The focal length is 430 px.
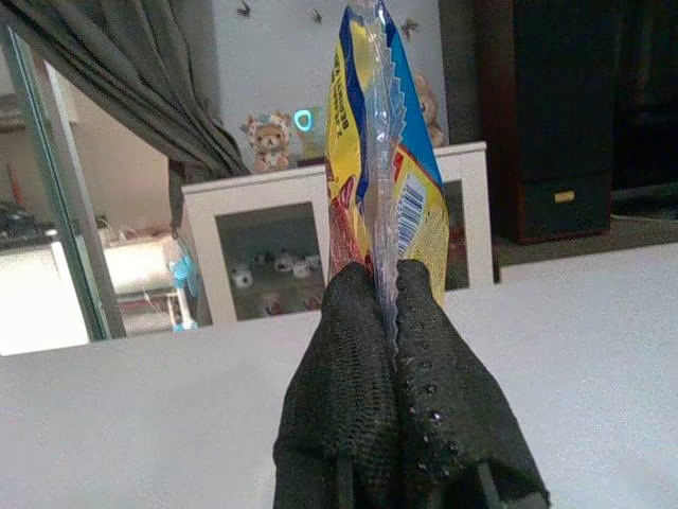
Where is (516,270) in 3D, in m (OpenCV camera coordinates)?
(0.383, 0.035, 0.945)

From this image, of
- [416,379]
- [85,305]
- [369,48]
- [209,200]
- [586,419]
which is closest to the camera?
[416,379]

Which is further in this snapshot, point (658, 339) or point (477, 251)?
point (477, 251)

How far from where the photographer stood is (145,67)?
1092mm

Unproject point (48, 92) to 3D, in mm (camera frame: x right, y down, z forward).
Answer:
(-795, -439, 1153)

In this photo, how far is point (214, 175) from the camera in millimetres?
1180

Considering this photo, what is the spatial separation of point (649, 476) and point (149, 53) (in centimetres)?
124.4

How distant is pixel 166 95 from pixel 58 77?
0.32 meters

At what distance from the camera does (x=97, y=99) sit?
109.9cm

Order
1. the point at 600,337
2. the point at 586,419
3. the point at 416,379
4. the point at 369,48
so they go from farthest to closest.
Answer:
the point at 600,337 → the point at 586,419 → the point at 369,48 → the point at 416,379

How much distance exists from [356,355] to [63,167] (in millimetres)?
1397

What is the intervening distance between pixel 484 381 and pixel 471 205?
0.95m

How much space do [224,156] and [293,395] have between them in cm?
118.4

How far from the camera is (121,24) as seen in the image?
106.1 cm

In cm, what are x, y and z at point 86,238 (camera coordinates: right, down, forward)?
(-73.7, -5.0, 123.1)

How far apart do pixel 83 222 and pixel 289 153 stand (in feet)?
2.06

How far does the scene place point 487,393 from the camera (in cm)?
6.3

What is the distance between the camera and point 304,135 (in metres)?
1.15

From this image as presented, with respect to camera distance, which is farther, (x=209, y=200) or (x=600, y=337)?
(x=209, y=200)

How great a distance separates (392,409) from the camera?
60mm

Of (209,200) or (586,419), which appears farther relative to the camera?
(209,200)

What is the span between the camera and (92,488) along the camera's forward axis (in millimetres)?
297

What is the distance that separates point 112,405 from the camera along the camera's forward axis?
0.41 m
